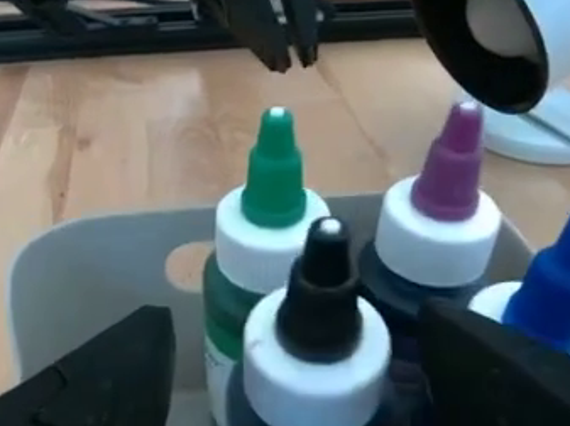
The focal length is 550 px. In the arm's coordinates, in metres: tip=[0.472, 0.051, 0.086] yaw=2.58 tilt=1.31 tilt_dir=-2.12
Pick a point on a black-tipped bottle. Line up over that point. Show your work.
Black-tipped bottle: pixel (320, 365)
Where the gripper would land: (298, 316)
Error right in the picture ≈ 0.003 m
Error up in the picture ≈ -0.017 m
Picture right, in the arm's axes = (cos(yaw), sin(yaw)) = (cos(2.58), sin(2.58)) = (-0.846, 0.533)
Picture up, in the arm's axes = (-sin(yaw), cos(yaw)) = (-0.533, -0.846)
Move = error right × picture right + error up × picture up = 0.003 × (-0.846, 0.533) + (-0.017) × (-0.533, -0.846) = (0.007, 0.016) m
New position = tip + move = (0.472, 0.051) + (0.007, 0.016) = (0.479, 0.067) m
Distance to move = √(0.007² + 0.016²) = 0.017 m
Already lined up (within 0.02 m)? 0.017 < 0.02, so yes
